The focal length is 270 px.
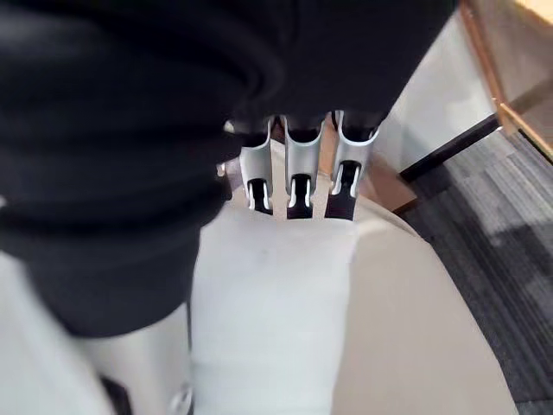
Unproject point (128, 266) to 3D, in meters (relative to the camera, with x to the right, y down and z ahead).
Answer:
(-0.034, 0.011, 0.068)

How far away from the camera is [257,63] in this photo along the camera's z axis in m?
0.061

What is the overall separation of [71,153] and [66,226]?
0.018 metres

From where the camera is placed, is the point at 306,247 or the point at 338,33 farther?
the point at 306,247

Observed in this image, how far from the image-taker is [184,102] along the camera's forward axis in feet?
0.189

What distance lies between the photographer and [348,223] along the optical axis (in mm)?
141

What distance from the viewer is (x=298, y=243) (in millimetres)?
135

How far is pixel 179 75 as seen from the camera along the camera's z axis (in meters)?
0.054

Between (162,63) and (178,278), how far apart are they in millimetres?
54

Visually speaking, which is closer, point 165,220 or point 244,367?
point 165,220

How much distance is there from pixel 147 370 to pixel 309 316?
0.226ft

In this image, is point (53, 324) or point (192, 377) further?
point (192, 377)

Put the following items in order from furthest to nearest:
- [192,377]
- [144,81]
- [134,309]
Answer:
1. [192,377]
2. [134,309]
3. [144,81]

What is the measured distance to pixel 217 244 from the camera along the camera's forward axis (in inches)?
4.92

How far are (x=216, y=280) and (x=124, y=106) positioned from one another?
0.279ft

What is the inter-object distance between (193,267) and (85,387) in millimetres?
52

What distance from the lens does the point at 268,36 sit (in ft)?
0.185

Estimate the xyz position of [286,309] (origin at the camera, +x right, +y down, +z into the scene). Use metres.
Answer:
(0.010, 0.041, 0.124)

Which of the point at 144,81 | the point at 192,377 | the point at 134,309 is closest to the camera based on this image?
the point at 144,81

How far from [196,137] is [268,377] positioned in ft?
0.353

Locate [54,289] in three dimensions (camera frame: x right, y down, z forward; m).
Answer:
(-0.058, 0.019, 0.075)

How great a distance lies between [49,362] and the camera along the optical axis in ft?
0.270

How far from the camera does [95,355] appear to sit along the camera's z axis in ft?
0.282
